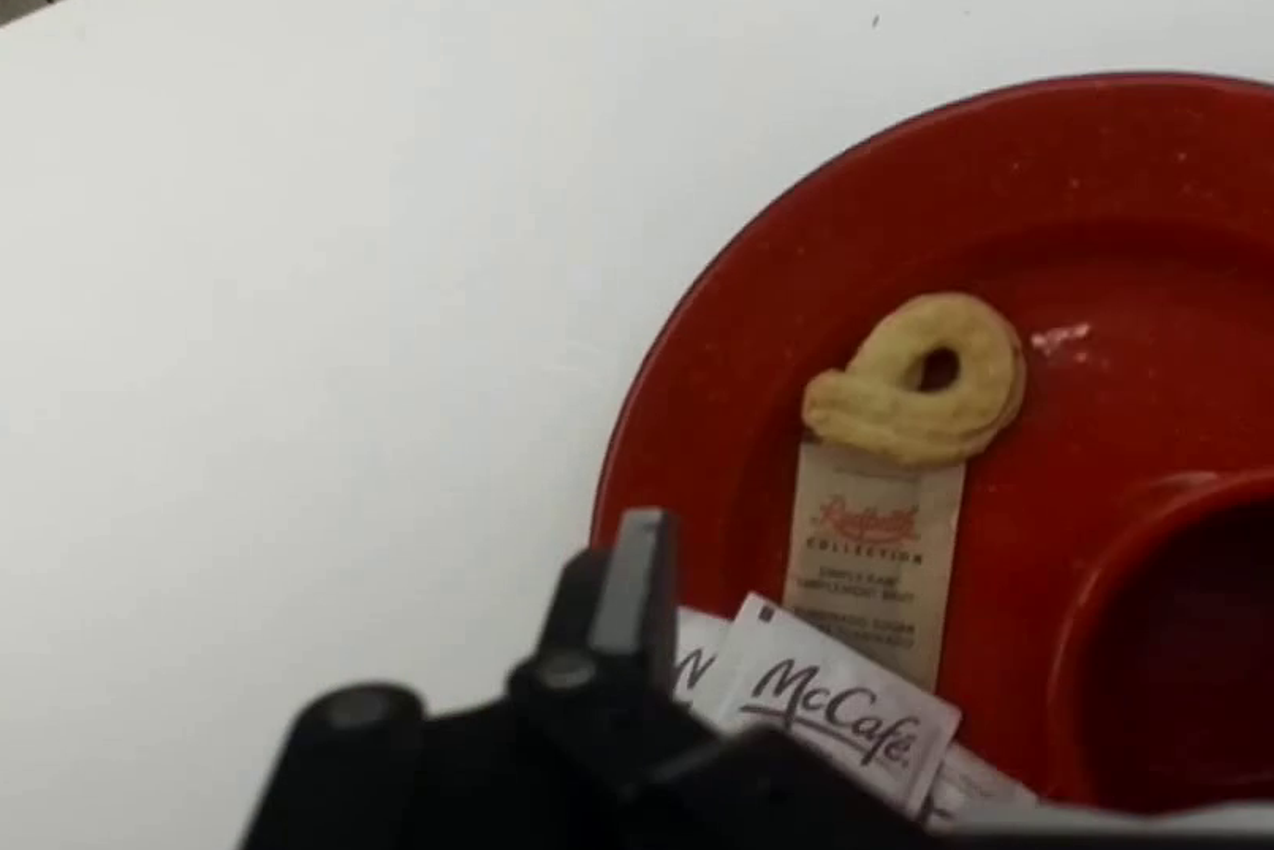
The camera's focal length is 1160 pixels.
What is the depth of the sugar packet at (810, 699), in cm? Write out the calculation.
Actual span ≈ 6.4 cm
Endpoints: (720, 653), (937, 764)
Span in pixels = √((937 - 720)² + (764 - 653)²) = 244 px
Depth = focal length × actual span / span in pixels = 1160 × 6.4 / 244 = 30.4 cm
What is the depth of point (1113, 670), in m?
0.29
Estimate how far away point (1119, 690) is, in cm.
29.3
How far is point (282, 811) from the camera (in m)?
0.09
